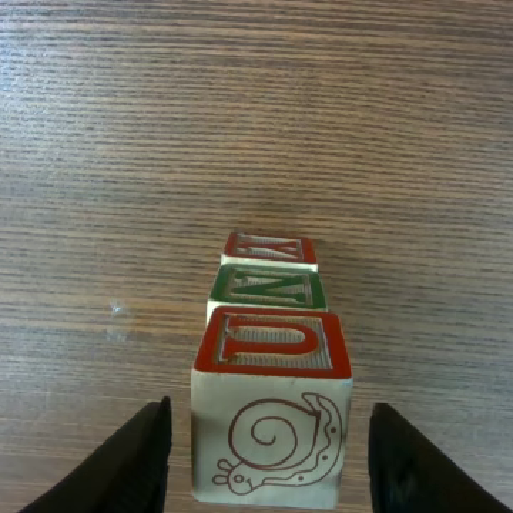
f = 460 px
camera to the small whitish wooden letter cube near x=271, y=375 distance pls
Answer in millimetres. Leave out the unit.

85

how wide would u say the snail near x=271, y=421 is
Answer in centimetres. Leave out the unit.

2.1

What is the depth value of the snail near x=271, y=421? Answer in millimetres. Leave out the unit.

87

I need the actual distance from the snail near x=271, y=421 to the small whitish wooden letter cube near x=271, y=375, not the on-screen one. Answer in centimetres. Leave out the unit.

0.9

